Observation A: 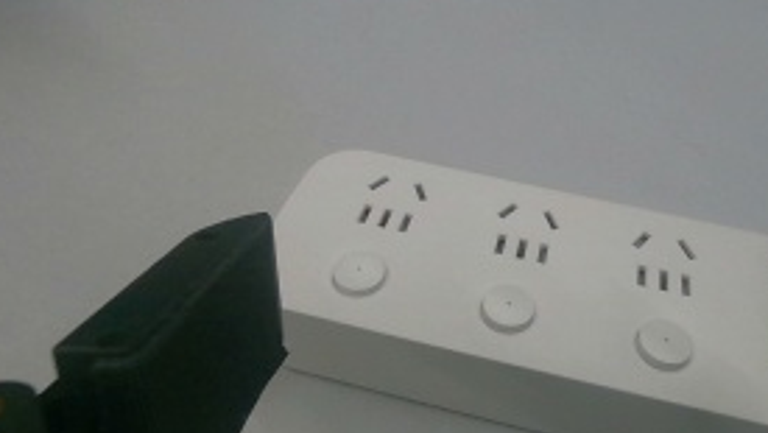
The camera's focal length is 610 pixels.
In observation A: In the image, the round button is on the right.
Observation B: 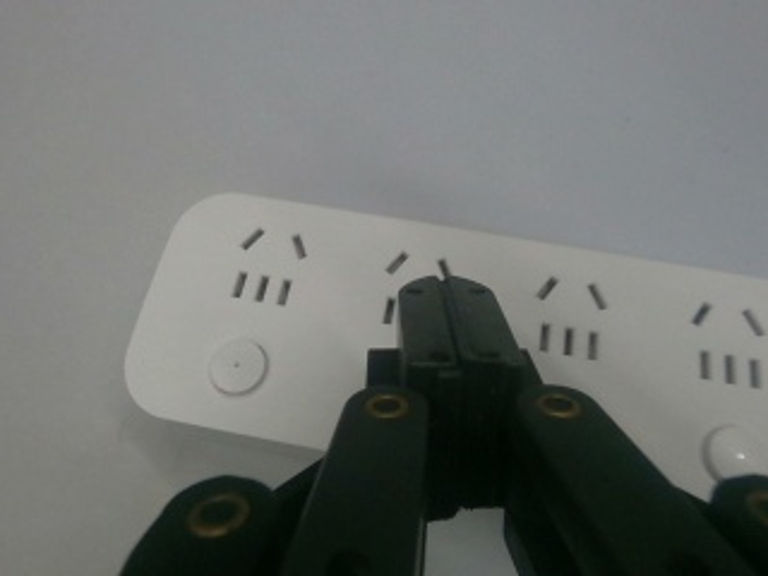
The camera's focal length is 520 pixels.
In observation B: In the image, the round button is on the left.
